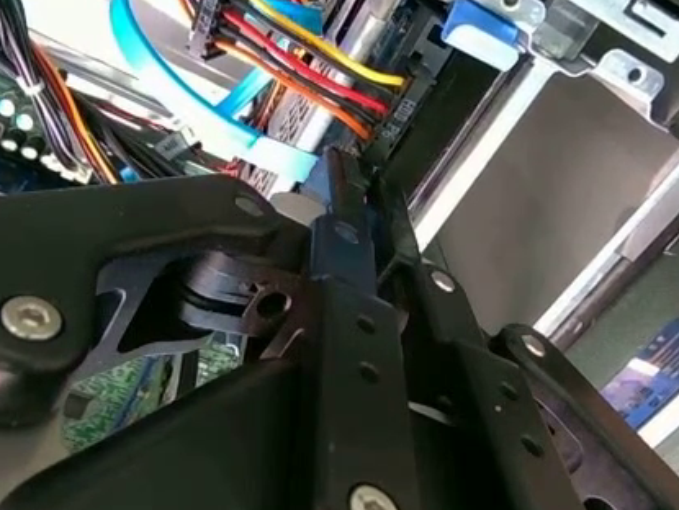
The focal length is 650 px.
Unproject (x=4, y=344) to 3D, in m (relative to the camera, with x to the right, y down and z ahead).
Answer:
(-0.034, 0.009, 0.065)

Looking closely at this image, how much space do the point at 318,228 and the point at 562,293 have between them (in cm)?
8.6

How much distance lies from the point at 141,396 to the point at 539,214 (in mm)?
253

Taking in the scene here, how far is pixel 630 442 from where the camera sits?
0.339 ft

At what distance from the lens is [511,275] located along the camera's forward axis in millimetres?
236

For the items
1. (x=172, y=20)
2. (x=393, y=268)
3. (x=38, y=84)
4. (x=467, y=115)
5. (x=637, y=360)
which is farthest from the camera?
(x=637, y=360)

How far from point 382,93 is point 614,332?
0.088 metres

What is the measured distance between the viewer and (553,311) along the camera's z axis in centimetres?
17.6

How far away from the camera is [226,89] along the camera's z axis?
0.301 meters

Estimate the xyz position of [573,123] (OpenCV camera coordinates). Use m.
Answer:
(0.084, -0.047, 0.234)

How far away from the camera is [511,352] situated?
116 mm

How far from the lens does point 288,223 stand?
0.383 feet

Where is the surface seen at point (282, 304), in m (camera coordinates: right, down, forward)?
(-0.010, 0.008, 0.110)

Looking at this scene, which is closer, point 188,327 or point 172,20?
point 188,327

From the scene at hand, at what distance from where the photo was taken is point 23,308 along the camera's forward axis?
7.0 cm

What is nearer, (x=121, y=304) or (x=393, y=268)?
(x=121, y=304)

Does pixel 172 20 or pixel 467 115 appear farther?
pixel 172 20

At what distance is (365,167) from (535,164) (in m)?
0.116

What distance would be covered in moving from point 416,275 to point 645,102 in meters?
0.077

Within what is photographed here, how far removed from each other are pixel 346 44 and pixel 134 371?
0.276 m

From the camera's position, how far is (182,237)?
0.096 meters

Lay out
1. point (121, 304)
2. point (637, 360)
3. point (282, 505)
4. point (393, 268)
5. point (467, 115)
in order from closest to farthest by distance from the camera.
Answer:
point (282, 505)
point (121, 304)
point (393, 268)
point (467, 115)
point (637, 360)

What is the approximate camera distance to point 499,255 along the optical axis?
24.9 centimetres
